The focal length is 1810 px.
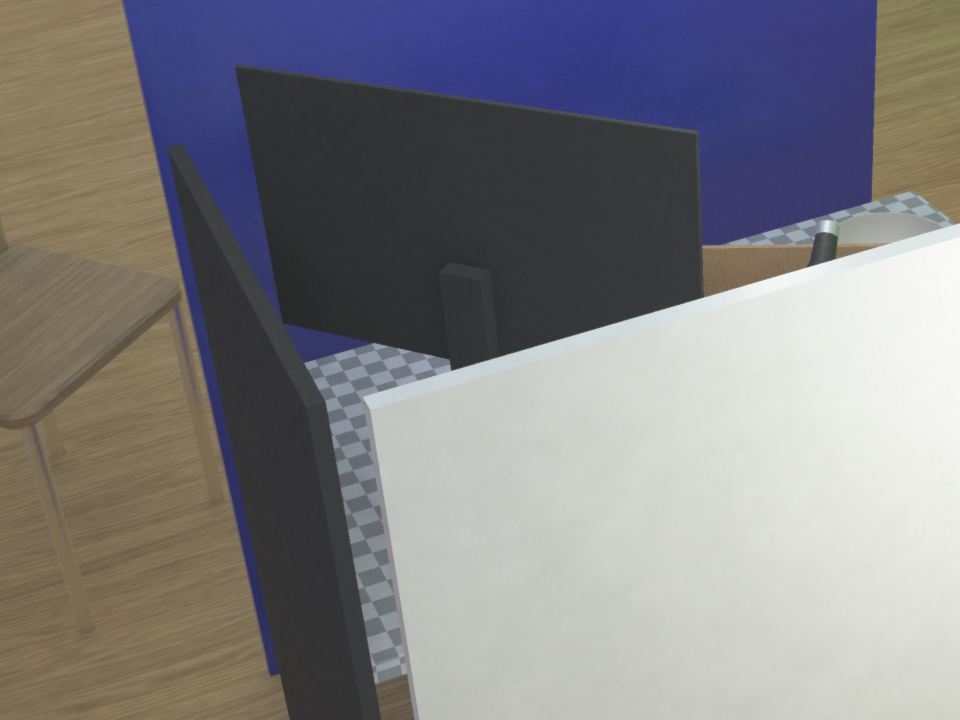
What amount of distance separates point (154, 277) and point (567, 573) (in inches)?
65.79

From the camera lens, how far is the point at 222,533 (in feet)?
10.68

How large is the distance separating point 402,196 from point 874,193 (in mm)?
2172

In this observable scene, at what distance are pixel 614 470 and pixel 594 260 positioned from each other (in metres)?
0.50

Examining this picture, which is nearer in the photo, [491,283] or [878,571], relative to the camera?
[878,571]

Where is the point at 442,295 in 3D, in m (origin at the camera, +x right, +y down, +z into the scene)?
(-0.044, -0.076, 2.129)

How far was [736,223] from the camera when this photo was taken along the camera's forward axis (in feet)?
9.22

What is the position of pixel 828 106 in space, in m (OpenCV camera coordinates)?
(0.531, -0.386, 2.762)

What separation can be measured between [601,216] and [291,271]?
46.4cm

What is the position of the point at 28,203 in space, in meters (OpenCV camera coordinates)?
(-1.096, -0.380, 4.398)

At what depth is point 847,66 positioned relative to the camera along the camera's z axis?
107.76 inches

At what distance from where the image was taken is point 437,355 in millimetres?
2225

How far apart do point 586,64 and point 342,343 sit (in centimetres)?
53.8

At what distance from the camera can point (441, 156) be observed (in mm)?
2051

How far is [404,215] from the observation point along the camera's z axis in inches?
83.71

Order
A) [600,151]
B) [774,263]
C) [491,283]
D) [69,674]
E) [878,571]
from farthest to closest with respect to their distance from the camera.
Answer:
1. [69,674]
2. [774,263]
3. [491,283]
4. [600,151]
5. [878,571]

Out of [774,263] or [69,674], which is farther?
[69,674]

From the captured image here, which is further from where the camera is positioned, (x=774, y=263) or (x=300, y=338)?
(x=300, y=338)

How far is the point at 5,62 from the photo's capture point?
5.13m

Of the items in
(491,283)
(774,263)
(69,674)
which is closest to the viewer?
(491,283)

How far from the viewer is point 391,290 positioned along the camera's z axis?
2202mm

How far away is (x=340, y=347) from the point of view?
266.5 centimetres

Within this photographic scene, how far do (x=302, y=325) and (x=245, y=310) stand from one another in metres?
0.32
